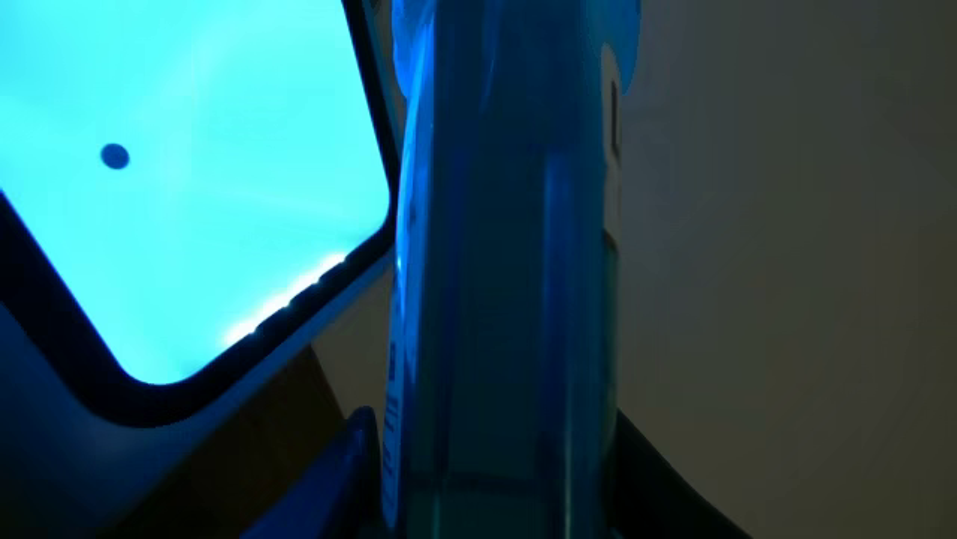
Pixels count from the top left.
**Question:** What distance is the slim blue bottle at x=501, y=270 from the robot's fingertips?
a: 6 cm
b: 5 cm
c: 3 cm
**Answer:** b: 5 cm

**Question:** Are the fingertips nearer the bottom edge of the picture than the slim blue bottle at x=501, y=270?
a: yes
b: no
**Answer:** a: yes

